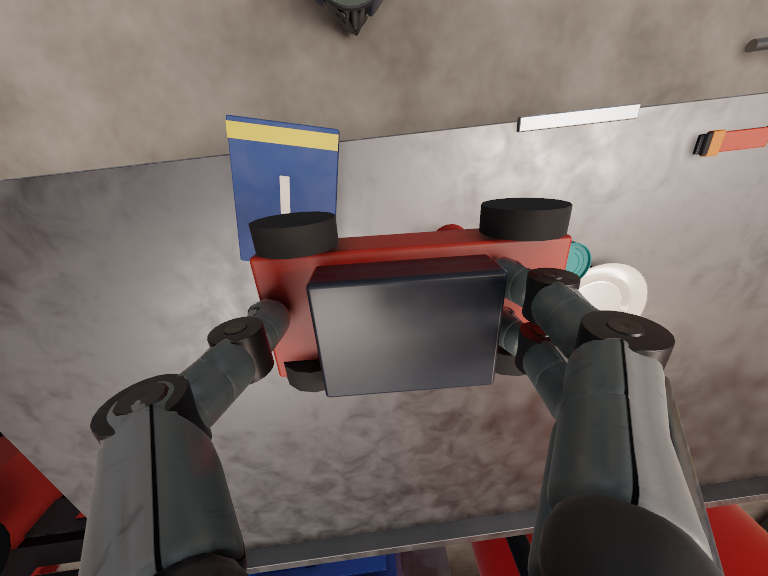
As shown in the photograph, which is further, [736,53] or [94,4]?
[736,53]

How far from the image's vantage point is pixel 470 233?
0.137 m

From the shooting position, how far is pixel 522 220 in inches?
4.41

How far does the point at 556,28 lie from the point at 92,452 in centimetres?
178.0

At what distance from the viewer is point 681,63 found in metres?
1.091

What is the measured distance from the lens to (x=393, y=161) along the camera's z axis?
15.24 inches

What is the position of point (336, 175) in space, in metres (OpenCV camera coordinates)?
(-0.061, -0.144, 0.370)

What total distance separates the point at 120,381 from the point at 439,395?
0.582 m

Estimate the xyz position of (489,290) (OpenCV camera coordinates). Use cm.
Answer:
(4.0, 0.1, 10.8)

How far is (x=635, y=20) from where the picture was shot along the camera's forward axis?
102.4 cm

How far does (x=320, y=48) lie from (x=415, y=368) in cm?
124.8

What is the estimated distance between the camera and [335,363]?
11.8cm

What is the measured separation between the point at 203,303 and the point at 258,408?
0.237 metres

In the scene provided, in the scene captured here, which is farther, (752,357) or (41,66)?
(41,66)

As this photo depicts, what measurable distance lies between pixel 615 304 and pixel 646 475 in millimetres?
599

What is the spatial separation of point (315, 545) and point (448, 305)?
0.948 meters

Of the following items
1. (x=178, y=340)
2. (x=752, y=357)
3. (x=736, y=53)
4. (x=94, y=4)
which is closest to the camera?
(x=178, y=340)

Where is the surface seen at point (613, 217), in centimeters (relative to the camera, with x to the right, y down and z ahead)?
(35.3, -10.8, 44.3)

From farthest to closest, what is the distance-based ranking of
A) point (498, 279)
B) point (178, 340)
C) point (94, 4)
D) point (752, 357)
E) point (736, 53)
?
point (736, 53) → point (94, 4) → point (752, 357) → point (178, 340) → point (498, 279)

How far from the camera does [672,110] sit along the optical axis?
0.385m

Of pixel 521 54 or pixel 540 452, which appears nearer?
pixel 540 452

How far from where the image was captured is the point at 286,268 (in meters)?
0.124

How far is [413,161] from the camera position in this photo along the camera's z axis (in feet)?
1.276
